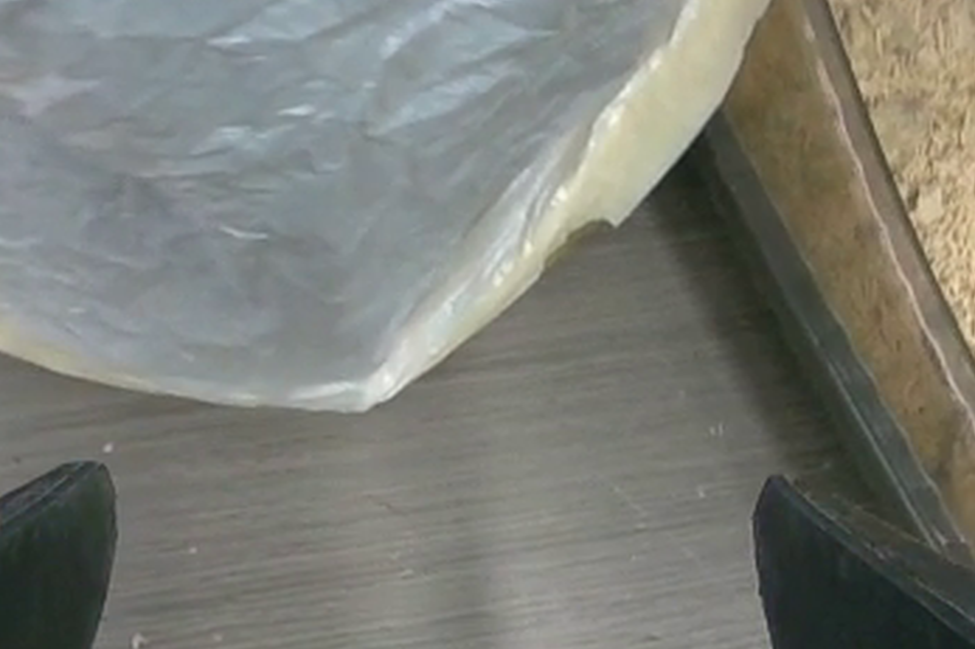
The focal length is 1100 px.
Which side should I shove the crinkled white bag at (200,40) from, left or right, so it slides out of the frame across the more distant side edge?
left
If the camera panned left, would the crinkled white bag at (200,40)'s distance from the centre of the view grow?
no
